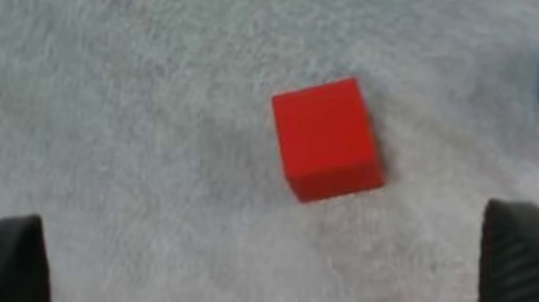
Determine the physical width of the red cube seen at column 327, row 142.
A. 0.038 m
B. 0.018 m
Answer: A
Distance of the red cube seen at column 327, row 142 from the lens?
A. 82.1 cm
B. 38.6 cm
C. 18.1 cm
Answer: B
